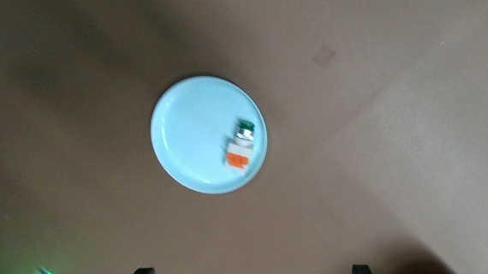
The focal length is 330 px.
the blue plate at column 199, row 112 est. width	18.3 centimetres.
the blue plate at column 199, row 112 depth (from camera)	51.9 centimetres.
